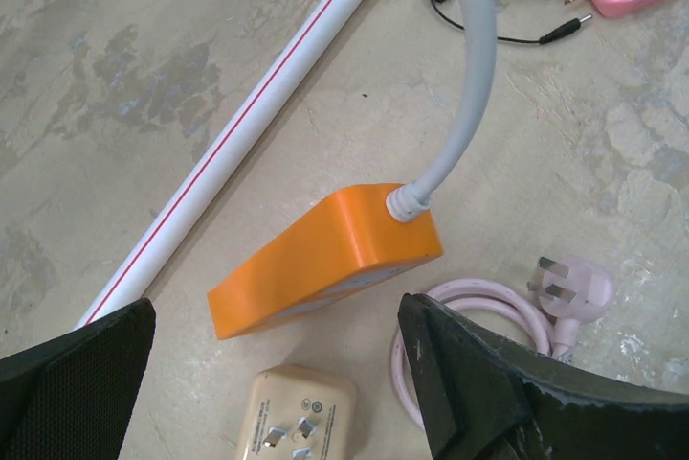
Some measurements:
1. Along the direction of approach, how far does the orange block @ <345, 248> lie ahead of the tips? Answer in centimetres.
1.0 centimetres
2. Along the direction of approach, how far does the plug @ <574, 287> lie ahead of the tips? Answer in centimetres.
4.6 centimetres
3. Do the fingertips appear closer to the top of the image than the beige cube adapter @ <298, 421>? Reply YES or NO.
YES
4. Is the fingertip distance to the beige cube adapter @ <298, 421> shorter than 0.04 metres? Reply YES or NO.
NO
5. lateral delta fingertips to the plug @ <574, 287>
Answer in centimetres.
right: 15.5 centimetres
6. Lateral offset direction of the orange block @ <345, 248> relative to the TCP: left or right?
right
